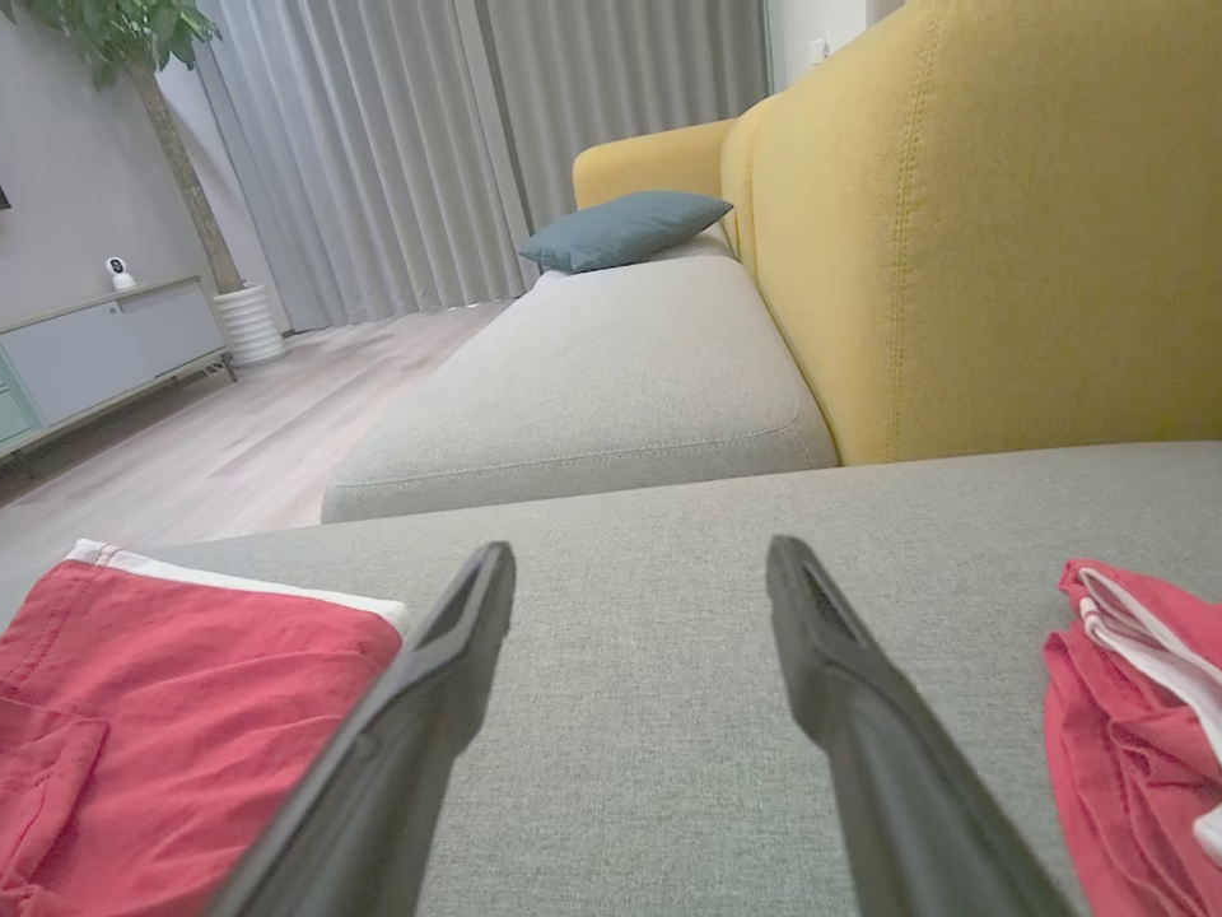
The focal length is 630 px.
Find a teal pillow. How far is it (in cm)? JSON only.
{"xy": [611, 233], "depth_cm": 159.3}
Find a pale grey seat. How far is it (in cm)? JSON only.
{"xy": [639, 804], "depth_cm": 21.6}
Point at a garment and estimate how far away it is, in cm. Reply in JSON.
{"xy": [107, 759], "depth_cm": 22.1}
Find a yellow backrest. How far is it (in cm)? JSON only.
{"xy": [1024, 182], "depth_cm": 42.2}
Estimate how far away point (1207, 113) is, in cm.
39.2
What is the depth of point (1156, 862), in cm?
16.1
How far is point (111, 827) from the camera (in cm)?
20.3
